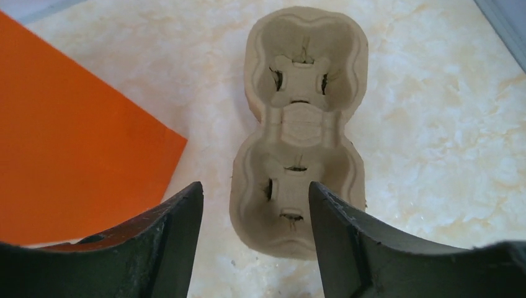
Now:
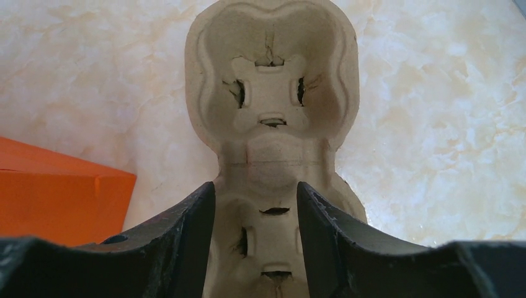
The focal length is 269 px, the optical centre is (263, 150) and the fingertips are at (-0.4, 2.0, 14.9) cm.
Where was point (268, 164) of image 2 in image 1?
[296, 123]
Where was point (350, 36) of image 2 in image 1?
[363, 43]
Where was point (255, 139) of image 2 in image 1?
[289, 106]
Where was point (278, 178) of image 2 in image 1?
[303, 134]
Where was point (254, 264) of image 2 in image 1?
[275, 206]
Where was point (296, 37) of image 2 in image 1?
[325, 43]
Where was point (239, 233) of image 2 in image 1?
[267, 179]
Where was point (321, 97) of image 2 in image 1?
[339, 86]
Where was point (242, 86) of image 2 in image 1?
[280, 76]
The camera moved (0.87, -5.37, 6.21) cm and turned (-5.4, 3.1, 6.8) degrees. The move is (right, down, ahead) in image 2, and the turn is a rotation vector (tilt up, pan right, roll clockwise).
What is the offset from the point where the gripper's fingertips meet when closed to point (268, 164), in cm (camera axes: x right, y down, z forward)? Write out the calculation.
In image 1: (296, 123)
Lens distortion: small
Corrected for the turn = (296, 123) rotated by (5.4, -3.1, -6.8) degrees = (277, 94)
Disparity in y = 94 - 164 = -70 px
Pixels from centre = 94 - 150 = -56 px
Depth = (focal length * move down - pixels from centre * move ahead) / disparity = (269 * (-5.37) - (-56) * 6.21) / (-70) = (-1444.53 - (-347.76)) / (-70) = -1096.77 / (-70) = 15.7 cm
Right of the camera = (x - centre x) * depth / focal length = (268 - 263) * 15.7 / 269 = 0.3 cm
Down from the camera = (y - centre y) * depth / focal length = (164 - 150) * 15.7 / 269 = 0.8 cm
Offset = (right, down, depth) - fingertips = (0.3, 0.8, 15.7) - (-0.4, 2.0, 14.9) = (0.7, -1.2, 0.8) cm
Is that point where the fingertips would close? maybe
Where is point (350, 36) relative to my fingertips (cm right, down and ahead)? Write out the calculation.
In image 1: (363, 43)
Lens distortion: small
Corrected for the turn = (363, 43) rotated by (5.4, -3.1, -6.8) degrees = (336, 4)
Disparity in y = 4 - 36 = -32 px
Pixels from centre = 4 - 150 = -146 px
Depth = (focal length * move down - pixels from centre * move ahead) / disparity = (269 * (-5.37) - (-146) * 6.21) / (-32) = (-1444.53 - (-906.66)) / (-32) = -537.87 / (-32) = 16.8 cm
Right of the camera ≈ 5.5 cm
Down from the camera ≈ -7.2 cm
Offset = (right, down, depth) - fingertips = (5.5, -7.2, 16.8) - (-0.4, 2.0, 14.9) = (5.9, -9.2, 1.9) cm
Is that point where the fingertips would close? no
